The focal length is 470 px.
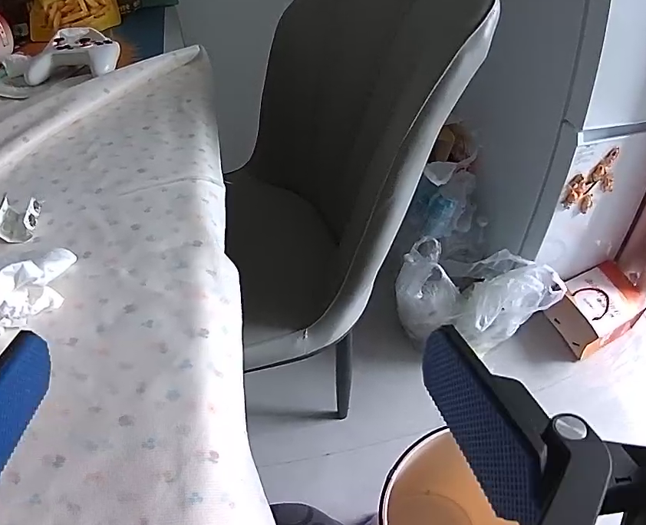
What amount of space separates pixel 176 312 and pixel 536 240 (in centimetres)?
96.1

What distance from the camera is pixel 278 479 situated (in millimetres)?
906

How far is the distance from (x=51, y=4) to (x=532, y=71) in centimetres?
101.7

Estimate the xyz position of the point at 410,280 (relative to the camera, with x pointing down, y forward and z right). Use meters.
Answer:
(0.045, 1.091, 0.204)

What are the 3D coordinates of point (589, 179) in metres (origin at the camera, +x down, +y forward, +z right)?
(-0.164, 0.953, 0.625)

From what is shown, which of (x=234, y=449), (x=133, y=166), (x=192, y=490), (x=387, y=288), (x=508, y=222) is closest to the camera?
(x=192, y=490)

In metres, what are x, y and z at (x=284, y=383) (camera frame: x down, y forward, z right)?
(0.283, 1.077, -0.083)

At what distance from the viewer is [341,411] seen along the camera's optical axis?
3.290 feet

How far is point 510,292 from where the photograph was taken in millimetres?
1004

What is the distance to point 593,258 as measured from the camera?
3.972ft

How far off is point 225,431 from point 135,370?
6.8 cm

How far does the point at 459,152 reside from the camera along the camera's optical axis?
1.20m

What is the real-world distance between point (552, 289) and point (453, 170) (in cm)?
37.9

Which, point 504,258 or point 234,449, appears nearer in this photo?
point 234,449

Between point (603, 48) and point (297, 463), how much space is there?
1020 millimetres

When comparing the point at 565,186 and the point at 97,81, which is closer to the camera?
the point at 97,81

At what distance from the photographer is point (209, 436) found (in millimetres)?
252

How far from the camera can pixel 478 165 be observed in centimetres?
120.8

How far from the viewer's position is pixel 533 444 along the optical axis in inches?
2.93

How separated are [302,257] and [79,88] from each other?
16.84 inches

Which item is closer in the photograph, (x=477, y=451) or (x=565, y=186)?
(x=477, y=451)

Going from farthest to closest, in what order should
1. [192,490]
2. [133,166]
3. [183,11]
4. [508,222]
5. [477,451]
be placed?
[508,222]
[183,11]
[133,166]
[192,490]
[477,451]

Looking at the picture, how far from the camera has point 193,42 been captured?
1.01m
